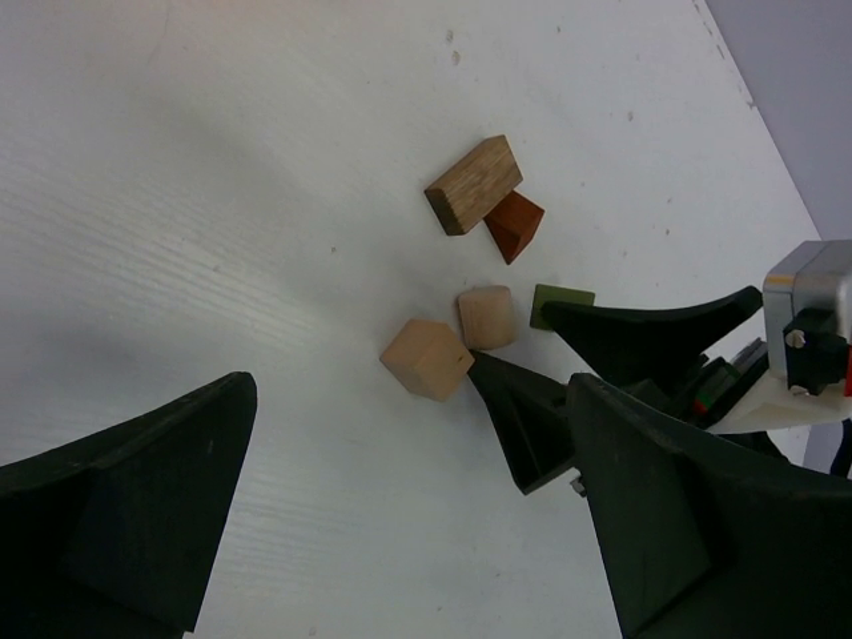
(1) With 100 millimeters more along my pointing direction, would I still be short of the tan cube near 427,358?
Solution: No
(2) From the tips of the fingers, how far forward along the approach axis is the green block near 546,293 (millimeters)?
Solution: Around 159 millimeters
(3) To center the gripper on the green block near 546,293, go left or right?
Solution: Right
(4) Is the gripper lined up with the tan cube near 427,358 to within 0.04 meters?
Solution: No
